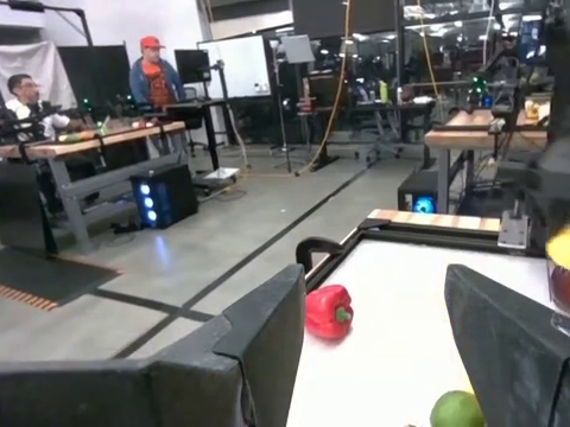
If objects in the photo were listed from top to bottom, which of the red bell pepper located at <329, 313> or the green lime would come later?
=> the green lime
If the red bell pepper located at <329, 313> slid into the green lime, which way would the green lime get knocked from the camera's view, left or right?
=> right
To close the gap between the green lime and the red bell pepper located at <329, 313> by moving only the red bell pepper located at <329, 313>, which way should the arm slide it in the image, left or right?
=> right
